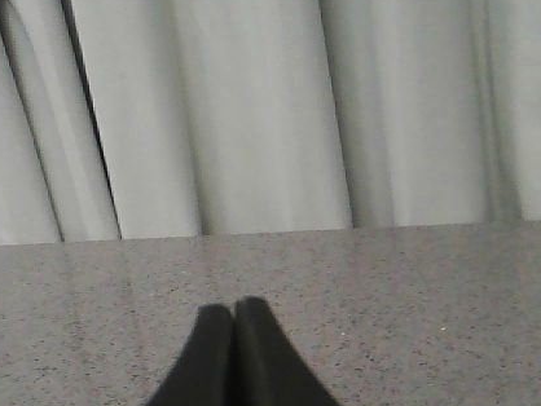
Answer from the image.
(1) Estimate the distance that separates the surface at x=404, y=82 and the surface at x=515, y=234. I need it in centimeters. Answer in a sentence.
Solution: The Euclidean distance from the surface at x=404, y=82 to the surface at x=515, y=234 measures 17.9cm.
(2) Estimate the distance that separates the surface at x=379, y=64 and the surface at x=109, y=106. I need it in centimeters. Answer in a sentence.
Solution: The Euclidean distance from the surface at x=379, y=64 to the surface at x=109, y=106 measures 28.4cm.
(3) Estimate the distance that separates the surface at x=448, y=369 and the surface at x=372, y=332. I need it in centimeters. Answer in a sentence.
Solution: The Euclidean distance from the surface at x=448, y=369 to the surface at x=372, y=332 measures 6.7cm.
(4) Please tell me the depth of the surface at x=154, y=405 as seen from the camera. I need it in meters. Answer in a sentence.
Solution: The surface at x=154, y=405 lies at roughly 0.081m from the camera.
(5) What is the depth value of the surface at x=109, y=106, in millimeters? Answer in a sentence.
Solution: The range from the camera to the surface at x=109, y=106 is 664mm.
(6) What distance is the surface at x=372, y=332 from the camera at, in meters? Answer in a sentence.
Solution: The camera is separated from the surface at x=372, y=332 by 0.488m.
